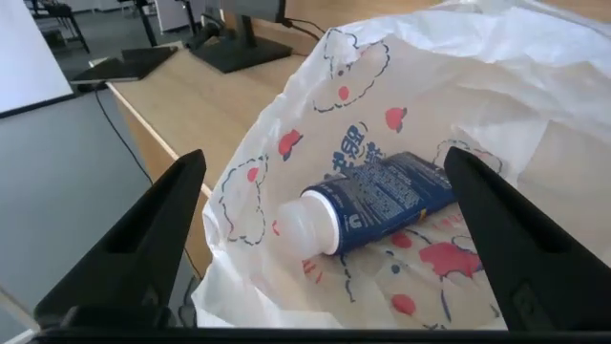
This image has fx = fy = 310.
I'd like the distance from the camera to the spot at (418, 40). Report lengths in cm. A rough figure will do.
24 cm
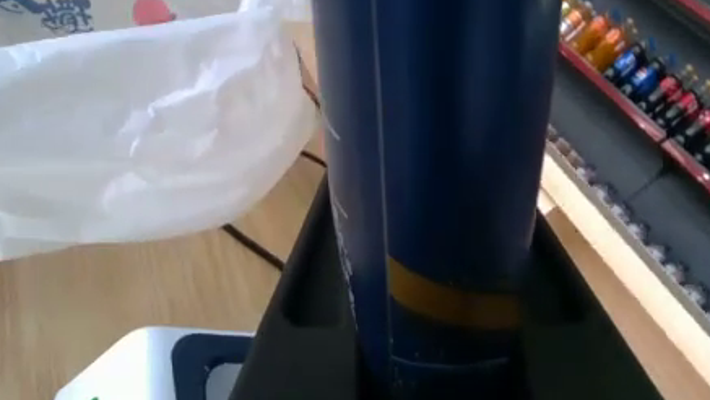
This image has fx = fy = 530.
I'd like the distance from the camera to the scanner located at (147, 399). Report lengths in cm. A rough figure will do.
17 cm
